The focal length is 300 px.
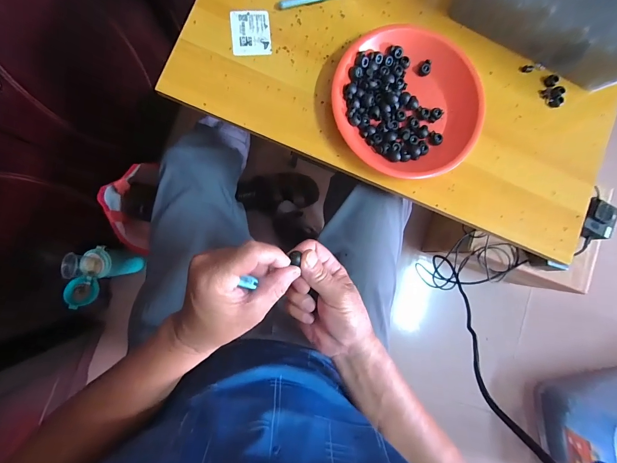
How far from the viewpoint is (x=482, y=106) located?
1.271ft

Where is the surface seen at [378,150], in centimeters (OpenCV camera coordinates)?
(8.9, -10.4, 38.7)

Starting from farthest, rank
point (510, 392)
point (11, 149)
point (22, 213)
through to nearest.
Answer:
1. point (510, 392)
2. point (22, 213)
3. point (11, 149)

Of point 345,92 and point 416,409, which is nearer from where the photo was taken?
point 416,409

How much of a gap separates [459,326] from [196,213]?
0.85 metres

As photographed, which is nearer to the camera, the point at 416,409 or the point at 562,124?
the point at 416,409

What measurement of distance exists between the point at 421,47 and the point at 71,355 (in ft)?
2.85

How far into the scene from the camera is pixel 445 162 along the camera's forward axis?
1.260 ft

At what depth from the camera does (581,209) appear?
422mm

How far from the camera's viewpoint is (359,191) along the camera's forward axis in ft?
1.45

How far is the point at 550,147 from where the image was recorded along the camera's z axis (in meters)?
0.42

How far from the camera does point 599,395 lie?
1094 millimetres

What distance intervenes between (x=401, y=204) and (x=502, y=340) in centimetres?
72.9

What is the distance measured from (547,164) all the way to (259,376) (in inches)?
18.58

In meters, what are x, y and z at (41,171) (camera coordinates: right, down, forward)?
(-0.426, -0.096, 0.480)

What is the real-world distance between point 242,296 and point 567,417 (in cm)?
103.7

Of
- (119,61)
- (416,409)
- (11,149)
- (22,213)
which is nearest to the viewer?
(416,409)

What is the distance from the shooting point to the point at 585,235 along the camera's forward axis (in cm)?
70.2

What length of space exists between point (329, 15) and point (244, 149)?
34.8 centimetres

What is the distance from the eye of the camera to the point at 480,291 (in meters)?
0.92

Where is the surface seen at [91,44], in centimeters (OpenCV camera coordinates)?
(-38.5, -33.3, 53.5)

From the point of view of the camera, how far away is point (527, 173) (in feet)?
1.37
